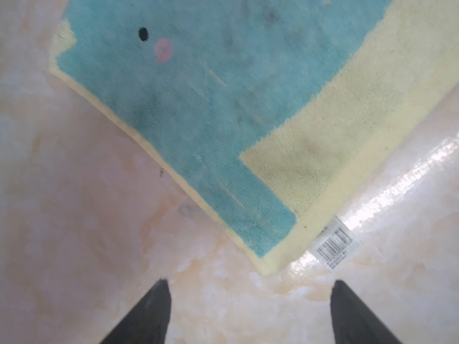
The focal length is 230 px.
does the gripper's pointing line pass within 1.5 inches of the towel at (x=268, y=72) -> nope
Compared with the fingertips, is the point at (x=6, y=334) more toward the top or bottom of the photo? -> bottom
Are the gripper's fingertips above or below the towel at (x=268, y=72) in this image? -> below
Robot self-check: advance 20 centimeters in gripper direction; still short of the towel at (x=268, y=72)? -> nope
